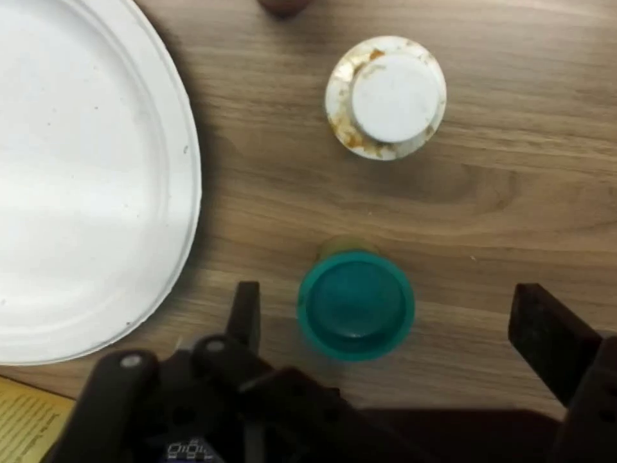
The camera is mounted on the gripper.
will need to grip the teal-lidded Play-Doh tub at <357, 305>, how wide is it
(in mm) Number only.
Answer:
50
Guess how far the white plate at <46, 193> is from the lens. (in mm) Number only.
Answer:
251
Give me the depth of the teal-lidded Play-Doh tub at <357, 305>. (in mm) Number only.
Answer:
205
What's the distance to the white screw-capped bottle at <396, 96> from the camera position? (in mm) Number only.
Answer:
141
